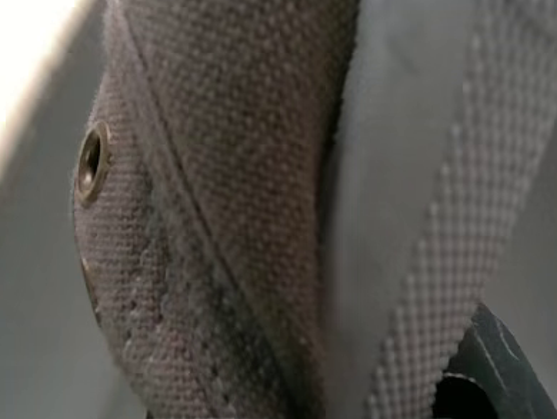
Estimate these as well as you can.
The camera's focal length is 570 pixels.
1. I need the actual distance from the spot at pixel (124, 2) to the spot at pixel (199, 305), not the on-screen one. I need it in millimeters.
~37 mm
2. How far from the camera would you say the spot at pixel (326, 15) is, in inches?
~2 in
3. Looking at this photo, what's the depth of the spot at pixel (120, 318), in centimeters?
~7 cm
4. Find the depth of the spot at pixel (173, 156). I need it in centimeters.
~6 cm
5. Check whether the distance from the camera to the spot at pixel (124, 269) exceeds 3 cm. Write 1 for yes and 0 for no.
1
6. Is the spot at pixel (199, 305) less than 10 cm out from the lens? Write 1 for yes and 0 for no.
1
